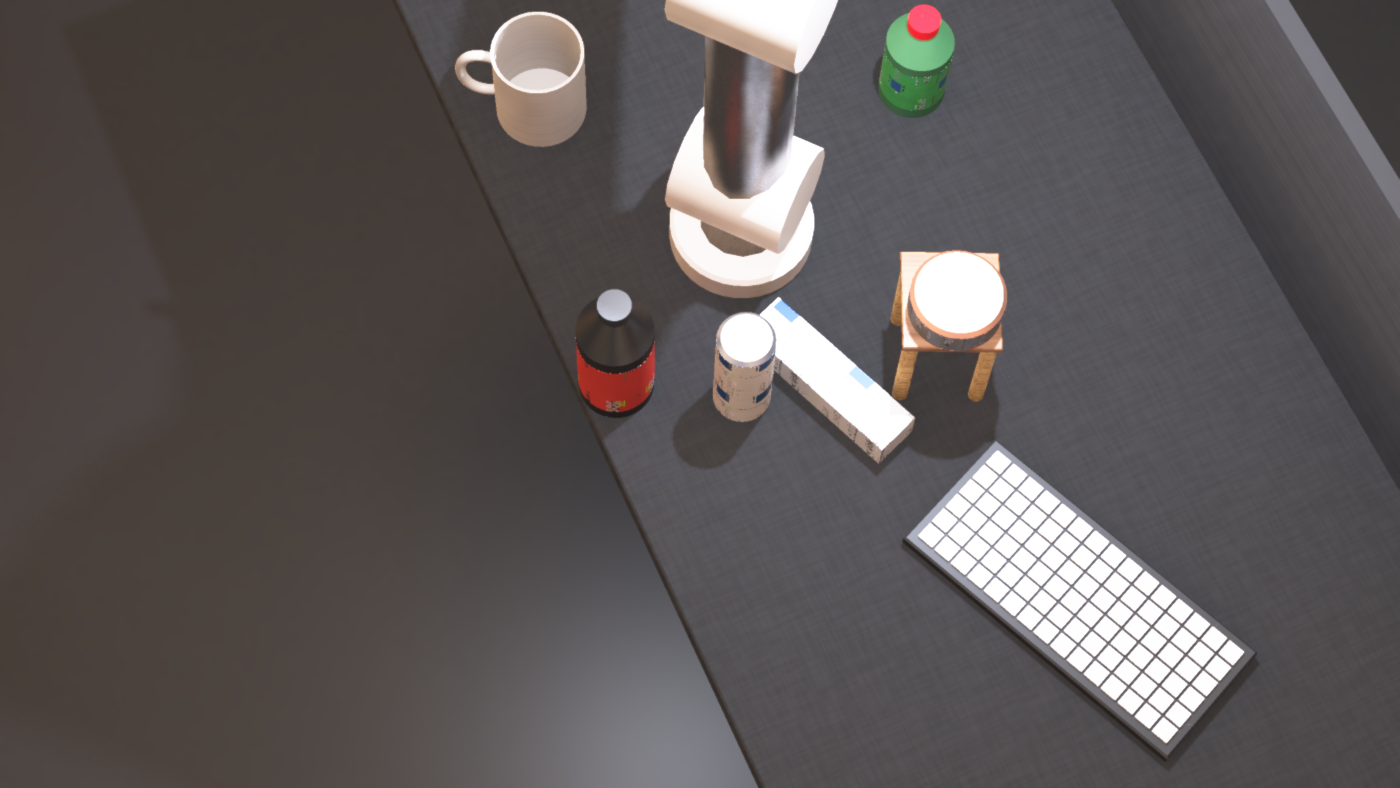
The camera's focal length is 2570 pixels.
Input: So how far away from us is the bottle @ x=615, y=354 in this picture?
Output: ~7.3 ft
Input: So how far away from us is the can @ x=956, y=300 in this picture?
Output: ~7.3 ft
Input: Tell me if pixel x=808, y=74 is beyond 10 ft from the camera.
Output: no
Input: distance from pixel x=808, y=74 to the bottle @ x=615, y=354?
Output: ~1.4 ft
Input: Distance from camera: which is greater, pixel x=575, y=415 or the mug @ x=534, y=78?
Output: pixel x=575, y=415
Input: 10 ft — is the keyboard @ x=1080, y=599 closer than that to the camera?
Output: yes
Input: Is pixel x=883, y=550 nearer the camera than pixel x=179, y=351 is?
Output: yes
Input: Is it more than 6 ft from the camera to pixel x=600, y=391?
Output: yes
